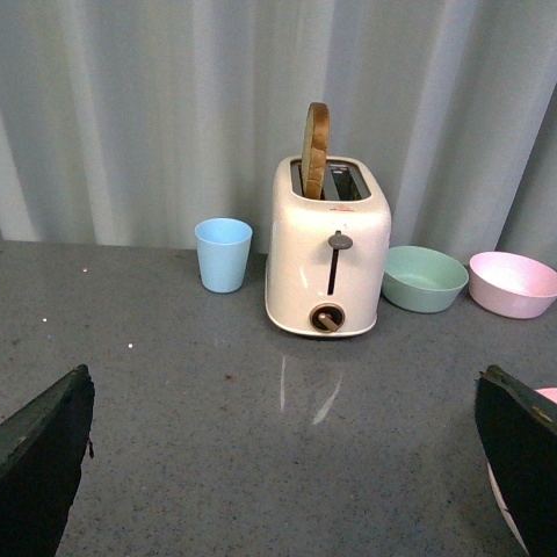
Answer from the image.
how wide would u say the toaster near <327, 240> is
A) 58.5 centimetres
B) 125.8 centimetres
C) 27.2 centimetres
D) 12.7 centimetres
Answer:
D
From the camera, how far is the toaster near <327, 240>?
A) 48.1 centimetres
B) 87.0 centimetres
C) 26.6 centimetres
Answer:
A
